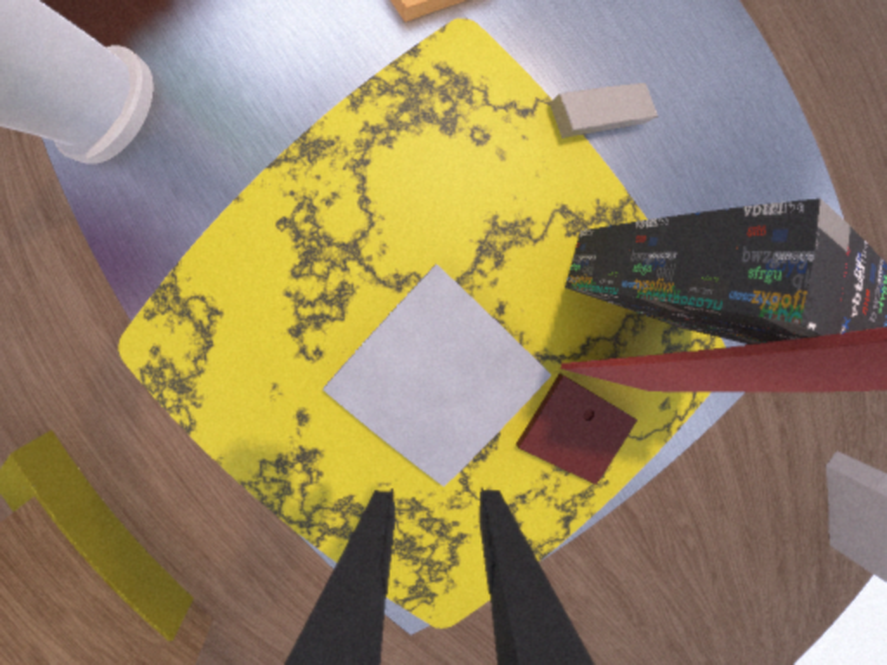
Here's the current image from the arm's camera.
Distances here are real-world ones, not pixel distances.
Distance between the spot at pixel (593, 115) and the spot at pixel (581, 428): 219 millimetres
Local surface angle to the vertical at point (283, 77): 90 deg
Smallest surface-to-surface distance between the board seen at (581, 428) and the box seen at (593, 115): 165 millimetres
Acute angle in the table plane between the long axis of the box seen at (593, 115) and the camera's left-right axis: 18 deg
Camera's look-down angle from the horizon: 79 deg
